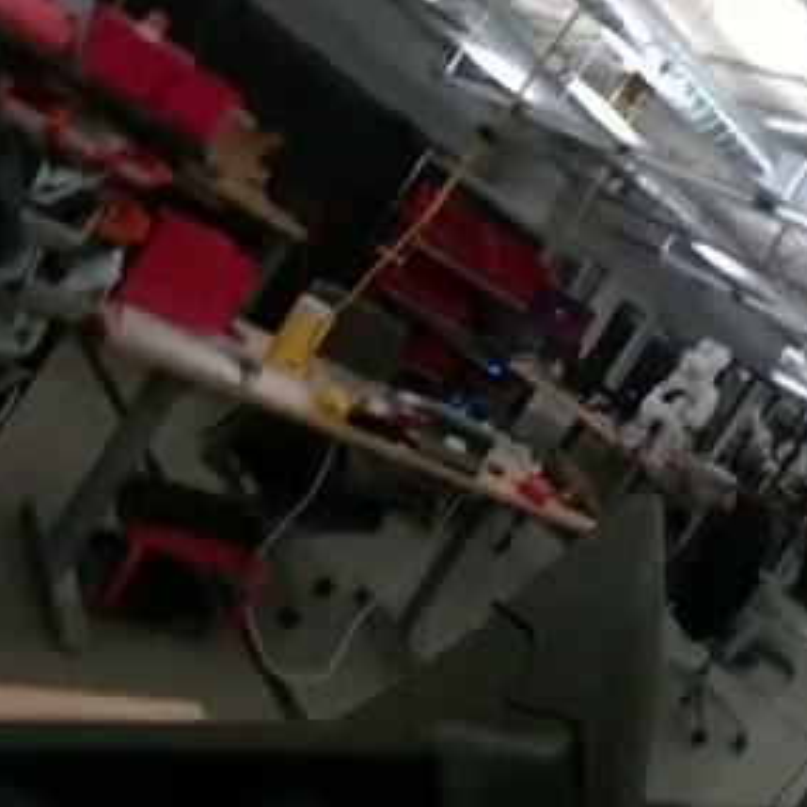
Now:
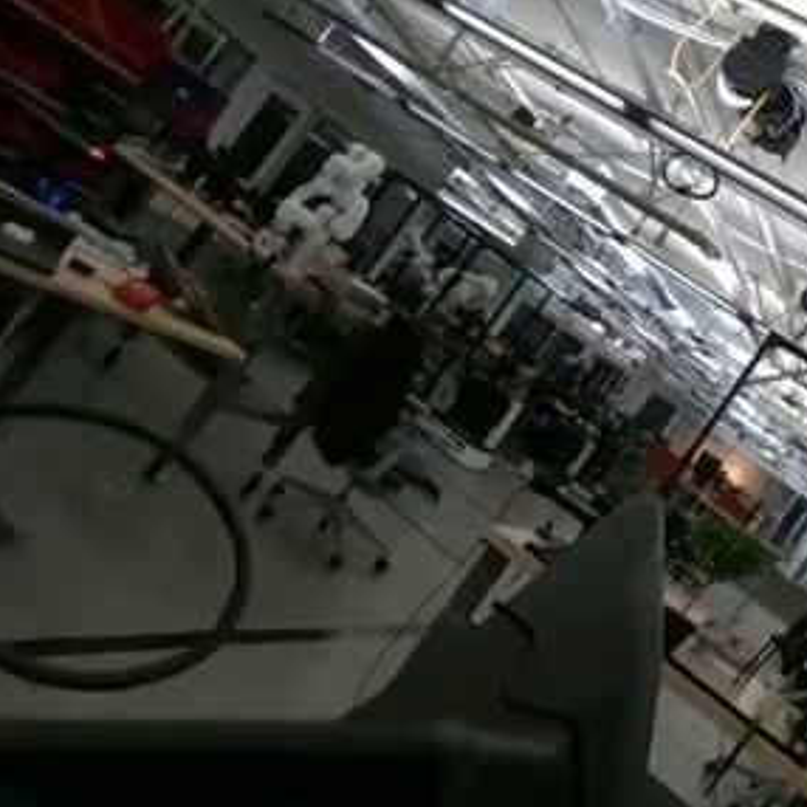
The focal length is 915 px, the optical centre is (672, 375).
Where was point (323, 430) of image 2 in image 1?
[682, 605]
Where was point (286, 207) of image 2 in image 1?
[647, 403]
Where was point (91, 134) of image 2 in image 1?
[492, 354]
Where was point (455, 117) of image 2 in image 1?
[786, 303]
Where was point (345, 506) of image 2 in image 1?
[705, 682]
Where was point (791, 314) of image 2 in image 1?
out of view
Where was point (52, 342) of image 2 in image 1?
[471, 532]
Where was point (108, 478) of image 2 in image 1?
hidden
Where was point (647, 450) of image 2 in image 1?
out of view
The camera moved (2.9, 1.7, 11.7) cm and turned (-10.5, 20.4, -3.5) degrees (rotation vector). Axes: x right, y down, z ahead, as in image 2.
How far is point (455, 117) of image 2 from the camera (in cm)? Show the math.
Same point in image 1: (786, 303)
Lens distortion: small
With the camera's turn undone = (786, 303) rotated by (10.5, -20.4, 3.5) degrees = (463, 122)
Disparity in x = 463 - 455 = 8 px, too small to triangulate
Estimated depth ≈ 519.4 cm
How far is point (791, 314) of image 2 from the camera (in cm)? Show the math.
Same point in image 1: out of view, so can't triangulate
Estimated depth ≈ 530.3 cm
